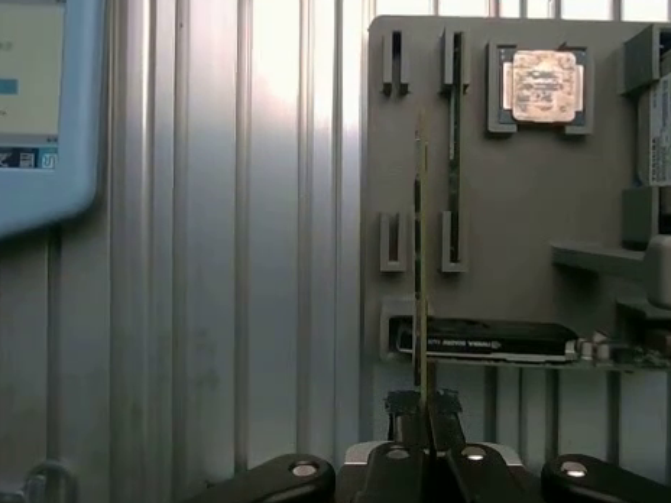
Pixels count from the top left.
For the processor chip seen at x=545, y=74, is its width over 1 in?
Yes.
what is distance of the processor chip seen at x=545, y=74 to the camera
13.5 in.
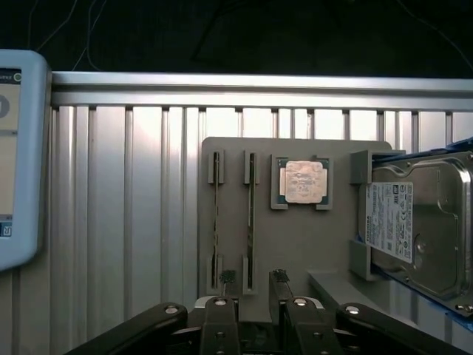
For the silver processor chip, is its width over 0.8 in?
Yes.
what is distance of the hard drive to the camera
8.4 in.
